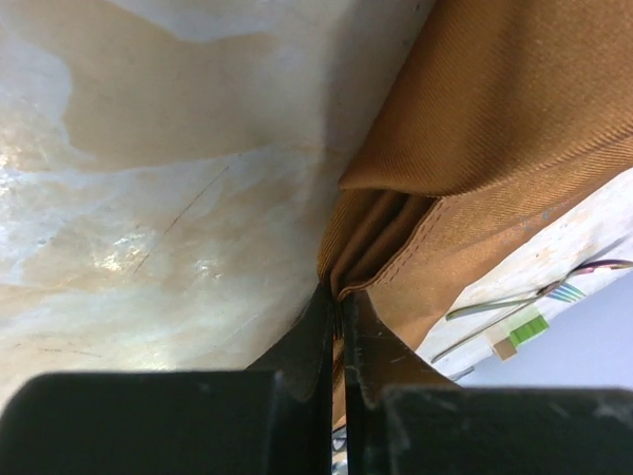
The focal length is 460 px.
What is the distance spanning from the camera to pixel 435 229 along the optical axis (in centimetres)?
12.4

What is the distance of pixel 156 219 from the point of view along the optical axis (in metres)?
0.092

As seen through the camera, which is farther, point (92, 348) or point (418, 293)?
point (418, 293)

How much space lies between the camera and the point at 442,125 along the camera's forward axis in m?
0.090

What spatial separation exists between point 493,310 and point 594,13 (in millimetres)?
336

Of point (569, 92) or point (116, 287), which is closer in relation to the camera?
point (569, 92)

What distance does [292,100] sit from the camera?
0.080 m

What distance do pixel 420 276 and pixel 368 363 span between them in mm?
94

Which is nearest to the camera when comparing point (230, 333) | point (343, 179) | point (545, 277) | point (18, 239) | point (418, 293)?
point (18, 239)

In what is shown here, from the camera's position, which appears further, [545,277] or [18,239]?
[545,277]

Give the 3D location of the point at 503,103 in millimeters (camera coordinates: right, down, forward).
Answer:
(36, -26, 85)

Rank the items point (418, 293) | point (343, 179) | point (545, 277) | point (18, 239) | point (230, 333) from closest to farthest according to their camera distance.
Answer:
point (18, 239), point (343, 179), point (230, 333), point (418, 293), point (545, 277)

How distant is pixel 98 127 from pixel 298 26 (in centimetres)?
3.3

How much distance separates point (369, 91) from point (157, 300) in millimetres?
74

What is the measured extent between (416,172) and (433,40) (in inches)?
1.08

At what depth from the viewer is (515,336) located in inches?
23.97

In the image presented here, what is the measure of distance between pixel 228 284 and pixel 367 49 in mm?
76

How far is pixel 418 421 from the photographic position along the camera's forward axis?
31mm

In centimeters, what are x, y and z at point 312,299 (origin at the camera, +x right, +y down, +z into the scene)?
(-0.1, 1.7, 12.5)

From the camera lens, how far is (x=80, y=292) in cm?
10.2

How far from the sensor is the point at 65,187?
7.5 centimetres

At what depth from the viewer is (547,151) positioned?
0.090 meters

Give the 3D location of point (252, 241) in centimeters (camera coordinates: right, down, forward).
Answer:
(-1.6, 0.1, 11.4)
